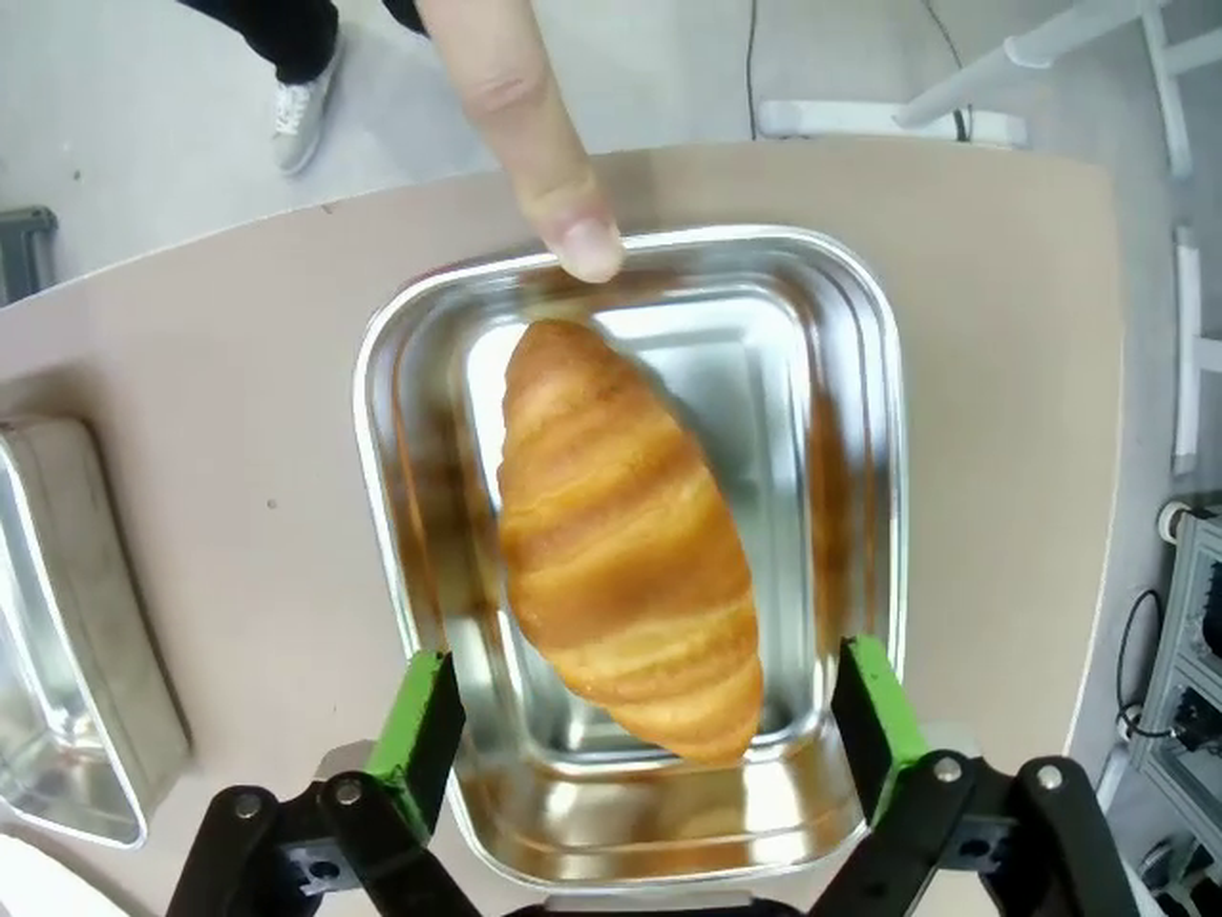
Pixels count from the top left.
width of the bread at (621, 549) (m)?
around 0.060m
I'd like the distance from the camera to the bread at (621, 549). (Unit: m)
around 0.168m
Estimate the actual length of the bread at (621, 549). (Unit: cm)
around 11.6cm
